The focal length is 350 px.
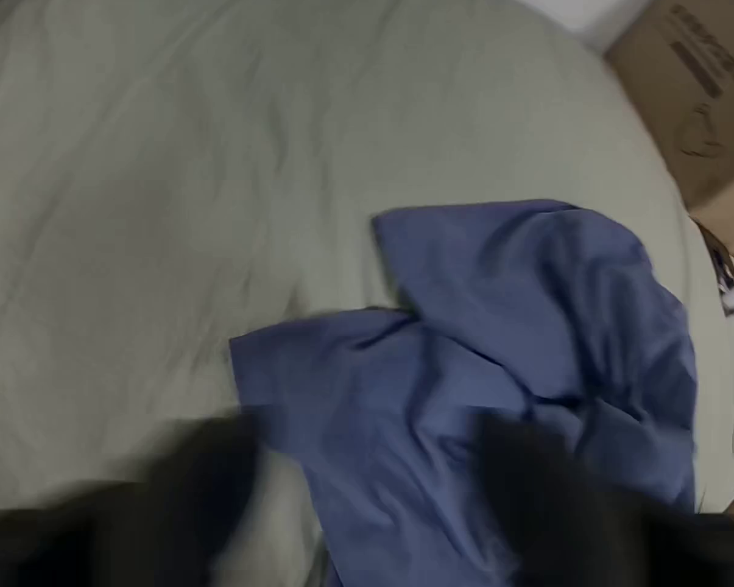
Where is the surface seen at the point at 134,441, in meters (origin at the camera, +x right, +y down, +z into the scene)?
(-0.129, 0.086, 0.156)

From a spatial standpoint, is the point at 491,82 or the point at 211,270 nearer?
the point at 211,270

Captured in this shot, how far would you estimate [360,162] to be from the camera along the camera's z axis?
0.853ft

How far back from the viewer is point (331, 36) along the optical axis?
12.22 inches

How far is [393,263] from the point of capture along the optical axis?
235mm

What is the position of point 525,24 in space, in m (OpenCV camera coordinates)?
(0.340, -0.559, 0.528)

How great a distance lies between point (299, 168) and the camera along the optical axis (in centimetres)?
24.2

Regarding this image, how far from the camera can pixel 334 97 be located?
0.277 metres

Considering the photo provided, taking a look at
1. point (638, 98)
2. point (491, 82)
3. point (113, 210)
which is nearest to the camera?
point (113, 210)

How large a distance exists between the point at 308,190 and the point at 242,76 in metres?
0.139

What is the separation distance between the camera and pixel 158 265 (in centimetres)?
19.0

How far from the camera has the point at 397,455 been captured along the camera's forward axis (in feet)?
0.613

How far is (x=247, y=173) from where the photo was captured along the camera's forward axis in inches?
8.95

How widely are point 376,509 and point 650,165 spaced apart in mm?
732

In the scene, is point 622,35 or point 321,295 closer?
point 321,295

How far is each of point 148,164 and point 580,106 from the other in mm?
614

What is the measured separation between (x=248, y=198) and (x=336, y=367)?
0.128 meters

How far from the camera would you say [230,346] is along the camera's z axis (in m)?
0.186

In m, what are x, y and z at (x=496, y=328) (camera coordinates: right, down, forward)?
(0.090, 0.026, 0.232)

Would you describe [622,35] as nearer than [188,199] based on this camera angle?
No

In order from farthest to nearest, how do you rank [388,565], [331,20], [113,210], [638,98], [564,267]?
[638,98] → [331,20] → [564,267] → [113,210] → [388,565]

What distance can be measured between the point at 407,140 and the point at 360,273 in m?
0.140

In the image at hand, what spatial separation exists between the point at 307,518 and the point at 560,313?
23.6 centimetres
